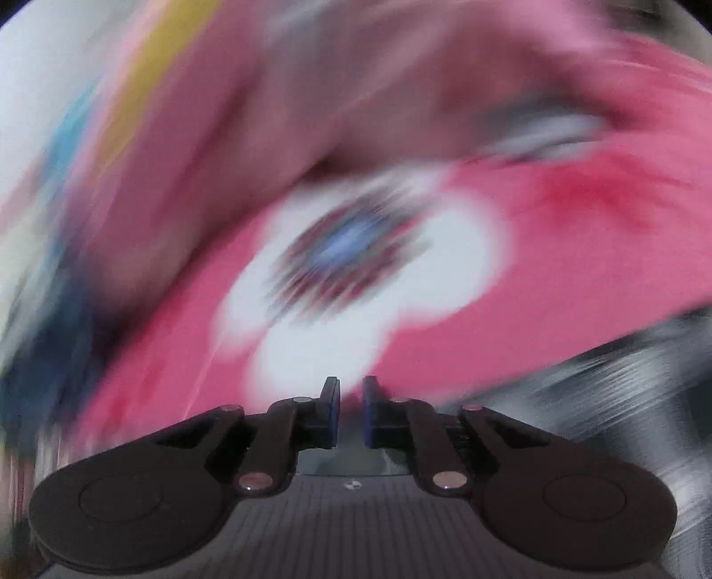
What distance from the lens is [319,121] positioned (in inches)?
10.85

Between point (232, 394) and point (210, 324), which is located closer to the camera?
point (232, 394)

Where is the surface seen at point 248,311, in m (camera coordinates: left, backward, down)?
(0.086, -0.265, 0.006)

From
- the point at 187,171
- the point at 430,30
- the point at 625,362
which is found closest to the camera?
the point at 625,362

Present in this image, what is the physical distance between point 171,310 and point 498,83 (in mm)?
398

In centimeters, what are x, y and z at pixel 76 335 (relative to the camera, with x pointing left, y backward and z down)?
(39.2, -35.0, 4.3)

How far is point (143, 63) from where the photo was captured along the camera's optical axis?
22.0cm

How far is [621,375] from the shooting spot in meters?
0.105

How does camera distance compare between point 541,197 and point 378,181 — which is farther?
point 378,181

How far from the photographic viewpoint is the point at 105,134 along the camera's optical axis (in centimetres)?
23.9

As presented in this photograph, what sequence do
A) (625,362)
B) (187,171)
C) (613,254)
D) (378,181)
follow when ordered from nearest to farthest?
1. (625,362)
2. (613,254)
3. (378,181)
4. (187,171)

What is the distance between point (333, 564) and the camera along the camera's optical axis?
3.6 centimetres

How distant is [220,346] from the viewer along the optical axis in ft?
0.845

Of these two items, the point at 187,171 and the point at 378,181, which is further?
the point at 187,171

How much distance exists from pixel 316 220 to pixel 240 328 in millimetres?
118

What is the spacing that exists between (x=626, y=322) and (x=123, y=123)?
0.430m

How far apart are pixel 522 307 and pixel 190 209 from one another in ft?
1.273

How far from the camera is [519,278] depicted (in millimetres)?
162

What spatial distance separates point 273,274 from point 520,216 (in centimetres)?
19.7

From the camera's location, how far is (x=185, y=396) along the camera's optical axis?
0.794 ft

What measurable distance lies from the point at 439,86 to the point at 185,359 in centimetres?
31.9

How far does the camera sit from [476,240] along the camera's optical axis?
0.635 ft

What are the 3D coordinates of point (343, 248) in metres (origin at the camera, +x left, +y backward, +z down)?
(0.007, -0.250, -0.043)
